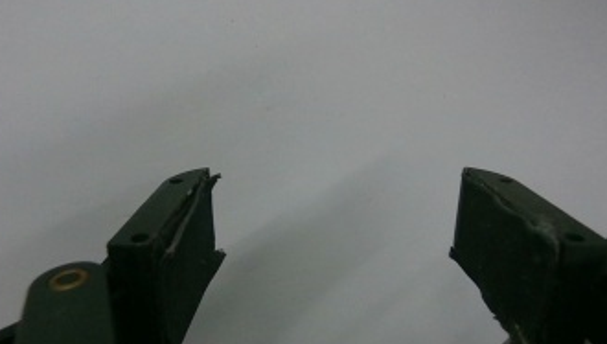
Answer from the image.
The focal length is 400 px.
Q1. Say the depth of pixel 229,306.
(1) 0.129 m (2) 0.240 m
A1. 1

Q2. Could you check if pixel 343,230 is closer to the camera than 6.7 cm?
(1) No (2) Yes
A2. 1

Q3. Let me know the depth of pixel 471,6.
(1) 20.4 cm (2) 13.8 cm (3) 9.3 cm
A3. 1

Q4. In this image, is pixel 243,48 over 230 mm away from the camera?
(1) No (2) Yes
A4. 1

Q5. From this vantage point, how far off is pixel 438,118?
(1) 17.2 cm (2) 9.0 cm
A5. 1

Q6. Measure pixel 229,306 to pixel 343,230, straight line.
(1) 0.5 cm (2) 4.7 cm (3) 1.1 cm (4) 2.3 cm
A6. 2

